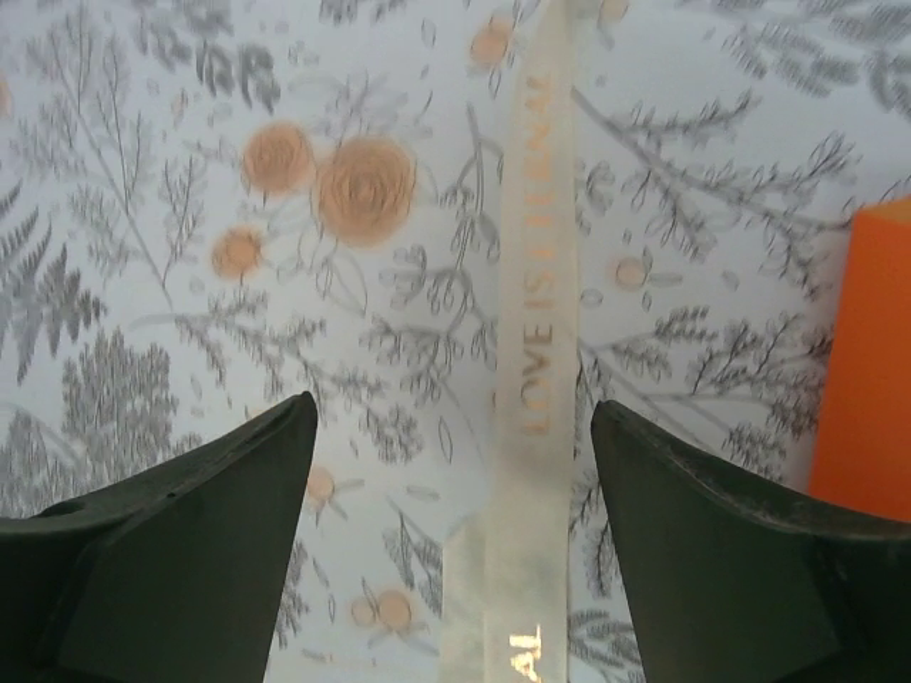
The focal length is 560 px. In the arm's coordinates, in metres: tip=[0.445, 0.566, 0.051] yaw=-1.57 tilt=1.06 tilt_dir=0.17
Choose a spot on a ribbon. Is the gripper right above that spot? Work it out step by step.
Ribbon: pixel (507, 555)
Where the gripper would land: (481, 414)
Offset right in the picture ≈ 0.008 m
Offset up in the picture ≈ -0.043 m
Picture right, in the arm's axes = (cos(yaw), sin(yaw)) = (cos(-1.57), sin(-1.57)) = (0.001, -1.000)
Picture up, in the arm's axes = (-sin(yaw), cos(yaw)) = (1.000, 0.001)
Move = offset right × picture right + offset up × picture up = 0.008 × (0.001, -1.000) + (-0.043) × (1.000, 0.001) = (-0.043, -0.008) m
New position = tip + move = (0.445, 0.566) + (-0.043, -0.008) = (0.402, 0.558) m
Length of the move = √((-0.043)² + (-0.008)²) = 0.044 m
Lined up (within 0.02 m)? 0.044 ≥ 0.02, so no
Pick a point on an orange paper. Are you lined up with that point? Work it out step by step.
Orange paper: pixel (861, 463)
Where the gripper would land: (481, 414)
Offset right in the picture ≈ 0.098 m
Offset up in the picture ≈ -0.013 m
Picture right, in the arm's axes = (cos(yaw), sin(yaw)) = (cos(-1.57), sin(-1.57)) = (0.001, -1.000)
Picture up, in the arm's axes = (-sin(yaw), cos(yaw)) = (1.000, 0.001)
Move = offset right × picture right + offset up × picture up = 0.098 × (0.001, -1.000) + (-0.013) × (1.000, 0.001) = (-0.013, -0.098) m
New position = tip + move = (0.445, 0.566) + (-0.013, -0.098) = (0.432, 0.468) m
Length of the move = √((-0.013)² + (-0.098)²) = 0.099 m
Lined up (within 0.02 m)? 0.099 ≥ 0.02, so no
